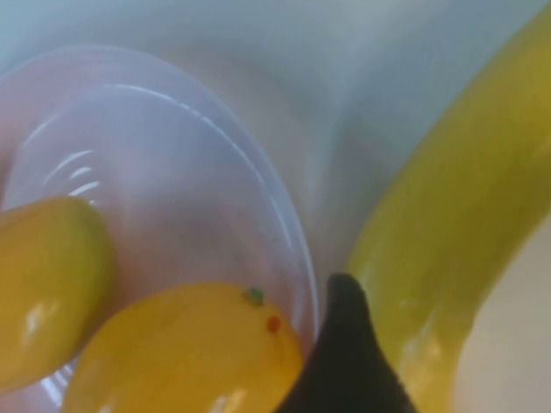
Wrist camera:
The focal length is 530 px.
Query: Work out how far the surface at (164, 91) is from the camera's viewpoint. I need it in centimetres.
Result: around 21.9 centimetres
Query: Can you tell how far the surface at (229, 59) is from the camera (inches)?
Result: around 8.3 inches
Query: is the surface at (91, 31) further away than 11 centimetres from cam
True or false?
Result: true
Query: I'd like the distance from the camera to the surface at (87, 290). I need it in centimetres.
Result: around 19.5 centimetres
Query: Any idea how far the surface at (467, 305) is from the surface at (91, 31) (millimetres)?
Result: around 195 millimetres
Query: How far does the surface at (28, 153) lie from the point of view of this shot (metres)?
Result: around 0.260 metres
